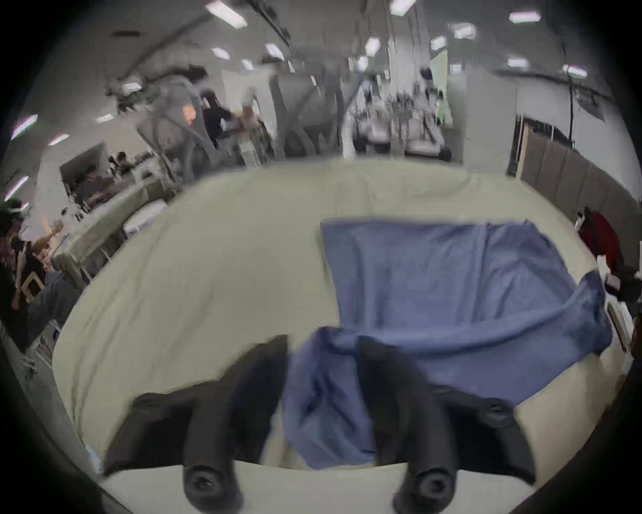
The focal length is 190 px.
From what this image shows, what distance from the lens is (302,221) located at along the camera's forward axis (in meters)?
0.403

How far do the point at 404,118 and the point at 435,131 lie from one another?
2.636 feet

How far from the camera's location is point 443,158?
214.2cm

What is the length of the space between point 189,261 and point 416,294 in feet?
1.354

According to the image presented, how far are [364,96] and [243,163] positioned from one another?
277.9cm

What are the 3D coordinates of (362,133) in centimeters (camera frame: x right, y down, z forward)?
(74.7, -228.3, 296.5)

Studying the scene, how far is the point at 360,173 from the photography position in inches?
25.16

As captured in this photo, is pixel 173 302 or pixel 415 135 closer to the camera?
pixel 173 302

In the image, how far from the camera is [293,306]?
0.242 m

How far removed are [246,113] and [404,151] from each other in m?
2.311

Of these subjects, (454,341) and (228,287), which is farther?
(228,287)

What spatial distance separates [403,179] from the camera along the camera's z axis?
583 millimetres

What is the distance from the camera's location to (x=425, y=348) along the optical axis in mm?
160

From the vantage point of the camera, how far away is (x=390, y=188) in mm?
522

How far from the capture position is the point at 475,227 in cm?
31.9

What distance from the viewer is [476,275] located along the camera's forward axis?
0.777 ft

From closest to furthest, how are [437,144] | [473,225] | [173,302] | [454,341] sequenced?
1. [454,341]
2. [173,302]
3. [473,225]
4. [437,144]

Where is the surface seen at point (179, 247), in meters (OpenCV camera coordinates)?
(-0.342, -0.024, 0.378)

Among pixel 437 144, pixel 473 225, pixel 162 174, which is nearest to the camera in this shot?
pixel 473 225

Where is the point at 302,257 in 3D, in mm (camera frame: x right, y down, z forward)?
(-31, 0, 313)

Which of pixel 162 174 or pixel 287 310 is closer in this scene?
pixel 287 310

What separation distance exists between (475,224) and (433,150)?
8.623 ft

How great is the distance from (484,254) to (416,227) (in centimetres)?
14.5
